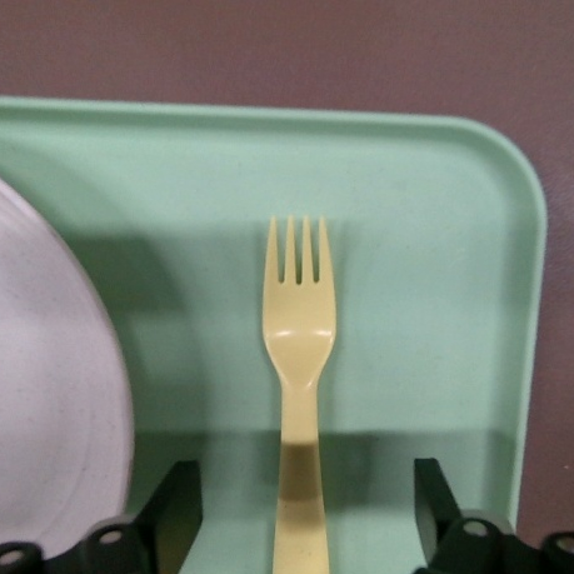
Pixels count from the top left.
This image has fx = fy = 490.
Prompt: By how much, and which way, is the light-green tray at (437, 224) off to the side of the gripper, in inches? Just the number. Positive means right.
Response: 1.7

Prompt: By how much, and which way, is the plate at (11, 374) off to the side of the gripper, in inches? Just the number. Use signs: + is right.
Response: -4.2

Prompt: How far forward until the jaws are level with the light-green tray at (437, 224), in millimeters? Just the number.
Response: 12

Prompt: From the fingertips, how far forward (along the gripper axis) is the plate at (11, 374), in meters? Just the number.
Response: 0.015

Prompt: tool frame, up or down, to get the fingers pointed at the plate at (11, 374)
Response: up

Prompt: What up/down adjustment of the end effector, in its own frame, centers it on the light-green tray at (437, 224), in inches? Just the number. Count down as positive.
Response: -3.4

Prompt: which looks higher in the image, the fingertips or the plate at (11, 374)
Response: the plate at (11, 374)

